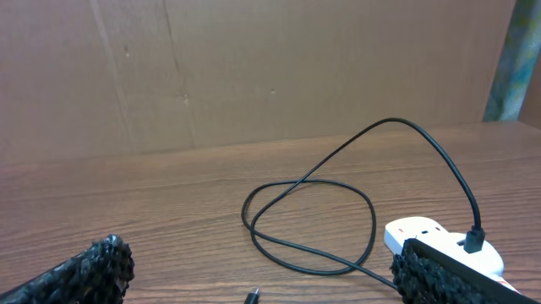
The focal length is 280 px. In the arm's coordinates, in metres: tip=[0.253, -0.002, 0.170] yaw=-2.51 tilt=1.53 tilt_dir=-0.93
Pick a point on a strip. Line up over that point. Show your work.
Strip: at (427, 235)
Where the gripper would land: below the picture
Offset right in the picture ≈ 0.161 m
Offset up in the picture ≈ 0.161 m
Picture right, in the arm's axes = (cos(yaw), sin(yaw)) = (cos(-2.51), sin(-2.51)) = (-0.807, -0.590)
Picture up, in the arm's axes = (-sin(yaw), cos(yaw)) = (0.590, -0.807)
Move = offset right × picture right + offset up × picture up = 0.161 × (-0.807, -0.590) + 0.161 × (0.590, -0.807) = (-0.035, -0.225) m
Goal = tip + move = (0.253, -0.002) + (-0.035, -0.225) = (0.218, -0.227) m
Distance to move = √((-0.035)² + (-0.225)²) = 0.228 m
Already lined up (within 0.02 m)? 0.228 ≥ 0.02, so no
